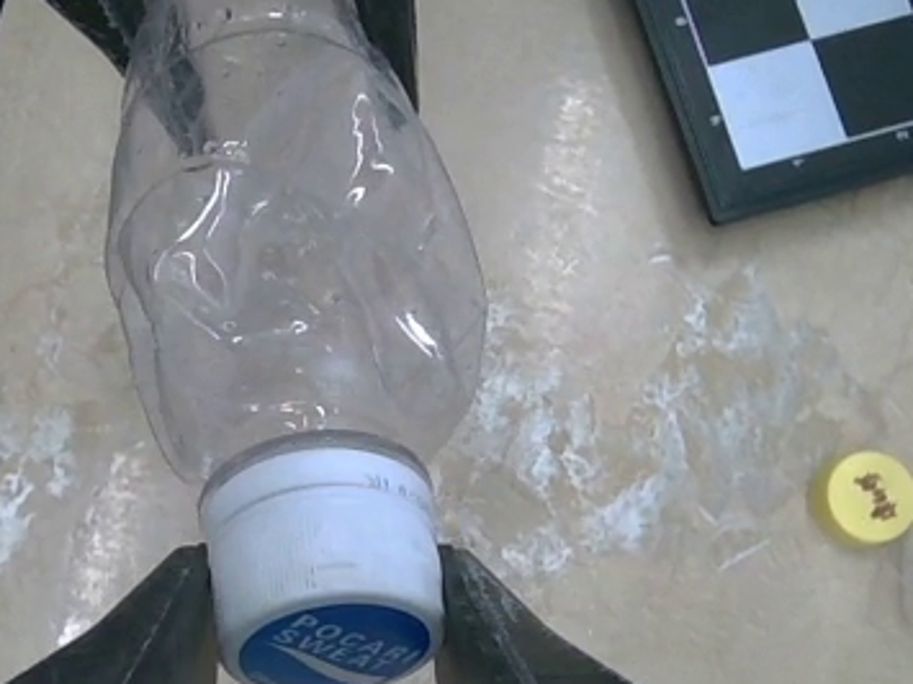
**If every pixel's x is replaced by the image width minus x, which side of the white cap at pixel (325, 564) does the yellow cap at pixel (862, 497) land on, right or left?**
left

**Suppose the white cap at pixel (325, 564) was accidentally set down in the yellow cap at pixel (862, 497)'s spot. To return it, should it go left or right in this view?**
left

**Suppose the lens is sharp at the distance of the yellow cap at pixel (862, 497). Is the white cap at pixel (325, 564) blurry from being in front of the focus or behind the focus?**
in front of the focus

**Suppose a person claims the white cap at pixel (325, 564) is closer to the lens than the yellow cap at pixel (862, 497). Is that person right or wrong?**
right

